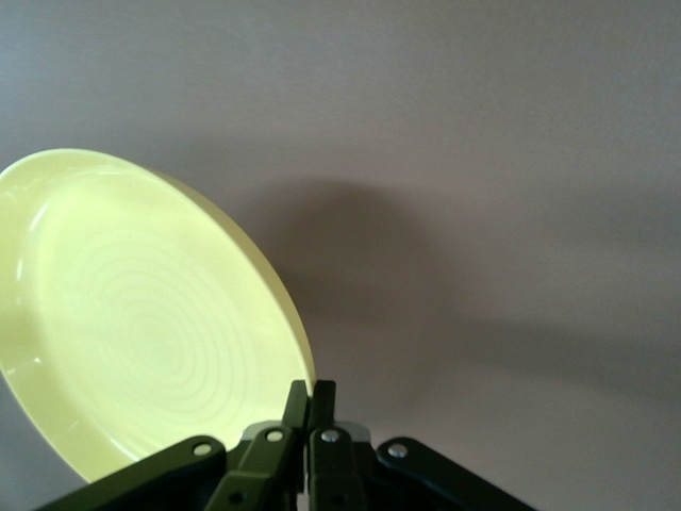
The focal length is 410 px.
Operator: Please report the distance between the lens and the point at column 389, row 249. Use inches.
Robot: Roughly 10.6 in.
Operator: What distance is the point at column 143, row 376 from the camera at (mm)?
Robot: Estimated at 205 mm.
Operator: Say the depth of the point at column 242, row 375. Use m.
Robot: About 0.181 m.
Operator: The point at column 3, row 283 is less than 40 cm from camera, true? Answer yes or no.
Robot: yes
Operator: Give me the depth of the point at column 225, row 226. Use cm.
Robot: That's 14.1 cm.
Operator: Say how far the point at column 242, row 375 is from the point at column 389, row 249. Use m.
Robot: I get 0.129 m.
